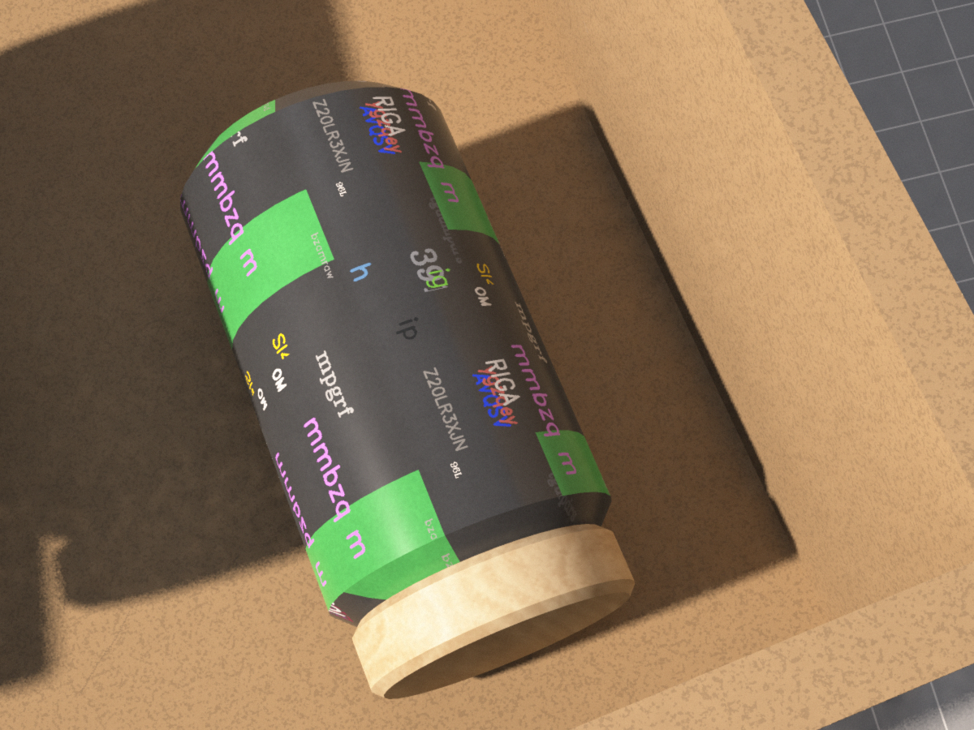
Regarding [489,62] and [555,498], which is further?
[489,62]

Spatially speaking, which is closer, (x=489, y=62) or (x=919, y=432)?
(x=919, y=432)

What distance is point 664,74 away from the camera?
0.307 metres

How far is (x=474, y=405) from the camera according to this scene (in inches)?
11.64

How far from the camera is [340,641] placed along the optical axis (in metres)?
0.343

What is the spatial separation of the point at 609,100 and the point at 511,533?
119 mm

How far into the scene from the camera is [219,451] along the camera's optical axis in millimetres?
358

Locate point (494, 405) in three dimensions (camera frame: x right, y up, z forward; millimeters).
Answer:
(2, -8, 297)

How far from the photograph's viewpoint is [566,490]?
0.297 metres

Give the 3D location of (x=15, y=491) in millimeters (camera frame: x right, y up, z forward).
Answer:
(-111, -30, 355)

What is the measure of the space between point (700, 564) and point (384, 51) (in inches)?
6.09

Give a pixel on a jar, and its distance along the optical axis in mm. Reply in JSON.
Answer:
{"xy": [401, 386], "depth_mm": 296}

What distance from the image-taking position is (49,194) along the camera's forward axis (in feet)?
1.245

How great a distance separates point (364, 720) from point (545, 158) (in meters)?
0.145

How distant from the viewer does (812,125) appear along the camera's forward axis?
0.831ft

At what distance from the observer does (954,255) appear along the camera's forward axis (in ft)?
1.229

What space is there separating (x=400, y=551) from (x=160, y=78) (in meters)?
0.164

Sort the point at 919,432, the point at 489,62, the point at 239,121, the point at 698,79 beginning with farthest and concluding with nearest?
1. the point at 489,62
2. the point at 239,121
3. the point at 698,79
4. the point at 919,432
